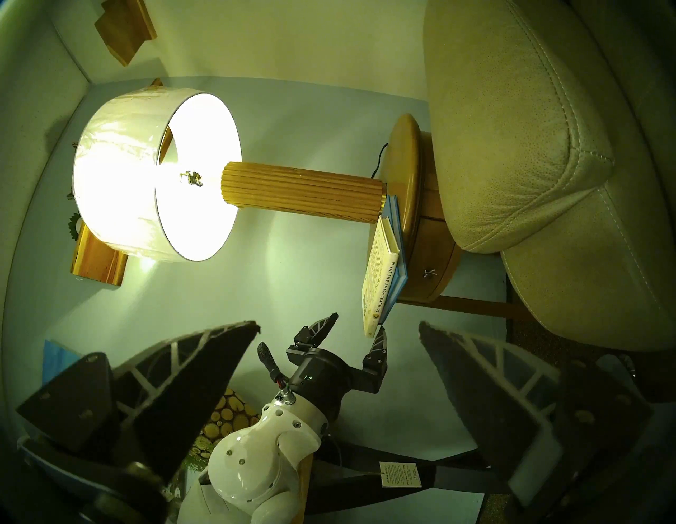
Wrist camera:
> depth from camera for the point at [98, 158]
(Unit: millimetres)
It's roughly 455 millimetres from the lens.
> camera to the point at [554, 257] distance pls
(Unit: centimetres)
Depth: 18.7 centimetres.
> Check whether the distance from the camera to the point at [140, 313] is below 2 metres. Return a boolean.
True
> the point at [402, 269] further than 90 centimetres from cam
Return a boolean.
False
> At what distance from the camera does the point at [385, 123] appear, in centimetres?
I'd estimate 119.5 centimetres.
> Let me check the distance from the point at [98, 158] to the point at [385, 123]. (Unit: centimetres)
The distance is about 114.0 centimetres.
